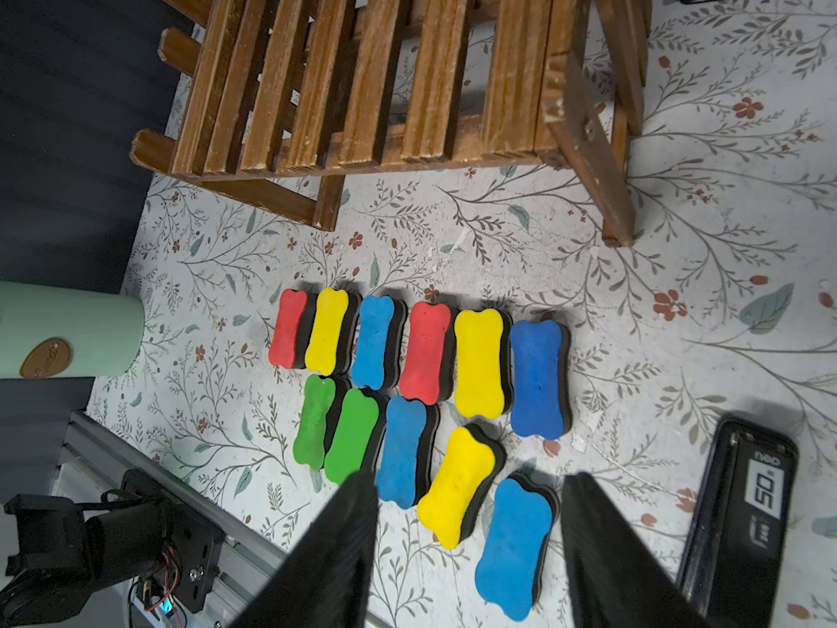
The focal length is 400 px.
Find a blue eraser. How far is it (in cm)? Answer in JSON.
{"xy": [508, 567], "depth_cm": 25.4}
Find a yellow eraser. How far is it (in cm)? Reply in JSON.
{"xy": [480, 326], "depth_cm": 29.5}
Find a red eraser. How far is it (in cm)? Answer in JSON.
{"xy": [425, 379], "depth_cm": 30.9}
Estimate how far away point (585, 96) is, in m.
0.148
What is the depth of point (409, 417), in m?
0.308
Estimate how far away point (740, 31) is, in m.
0.269
